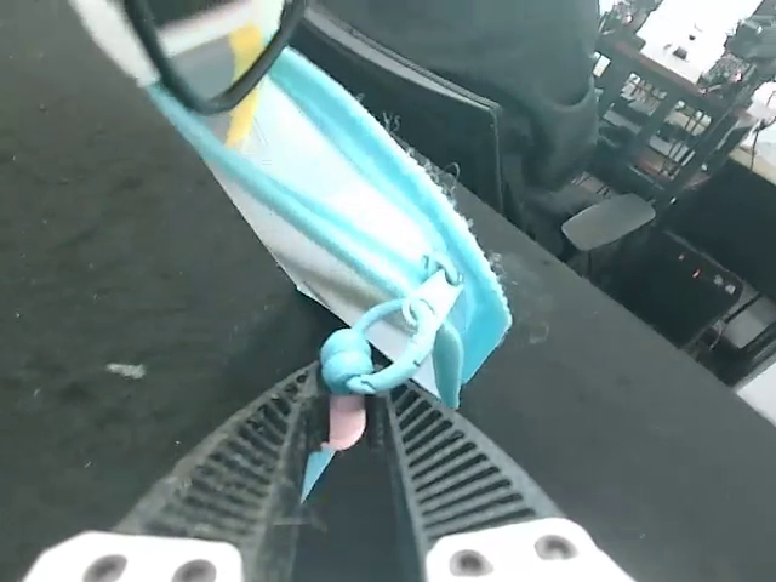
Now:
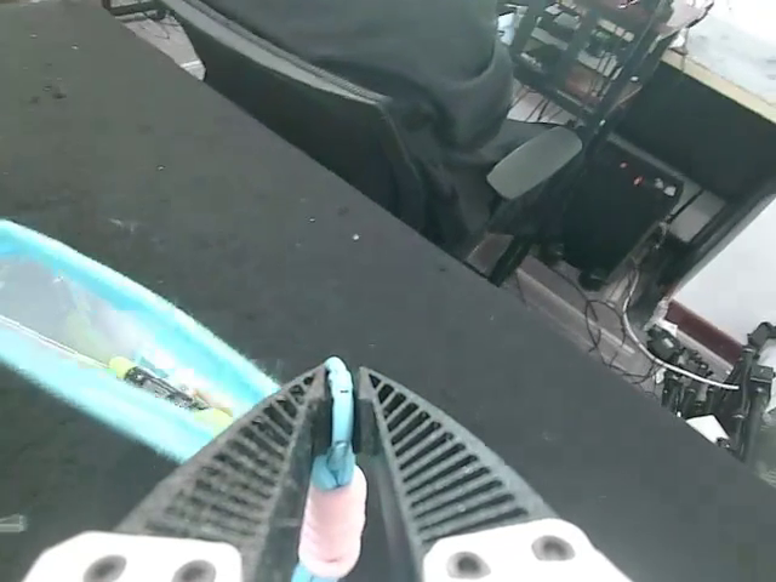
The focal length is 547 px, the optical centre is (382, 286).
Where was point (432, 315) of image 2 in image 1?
[543, 293]
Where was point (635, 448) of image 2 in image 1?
[760, 460]
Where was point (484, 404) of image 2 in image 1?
[600, 382]
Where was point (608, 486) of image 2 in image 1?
[735, 490]
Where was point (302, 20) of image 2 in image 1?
[426, 32]
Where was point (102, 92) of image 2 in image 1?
hidden
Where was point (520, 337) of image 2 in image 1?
[633, 333]
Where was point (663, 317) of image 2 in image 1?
hidden
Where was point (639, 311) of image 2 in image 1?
hidden
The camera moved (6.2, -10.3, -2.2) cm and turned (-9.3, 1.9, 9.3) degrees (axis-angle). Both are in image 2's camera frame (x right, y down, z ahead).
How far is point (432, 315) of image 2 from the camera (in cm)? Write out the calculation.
In image 1: (543, 293)
Lens distortion: small
Without the rotation = (543, 293) rotated by (9.3, -1.9, -9.3) degrees = (518, 179)
Shift in y = 179 - 315 = -136 px
Pixels from centre = 179 - 286 = -107 px
Depth = (focal length * move down - pixels from centre * move ahead) / shift = (547 * (-10.3) - (-107) * (-2.2)) / (-136) = (-5634.1 - 235.4) / (-136) = -5869.5 / (-136) = 43.2 cm
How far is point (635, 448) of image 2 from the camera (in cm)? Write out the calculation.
In image 1: (760, 460)
Lens distortion: small
Without the rotation = (760, 460) rotated by (9.3, -1.9, -9.3) degrees = (739, 306)
Shift in y = 306 - 448 = -142 px
Pixels from centre = 306 - 286 = 20 px
Depth = (focal length * move down - pixels from centre * move ahead) / shift = (547 * (-10.3) - 20 * (-2.2)) / (-142) = (-5634.1 - (-44)) / (-142) = -5590.1 / (-142) = 39.4 cm
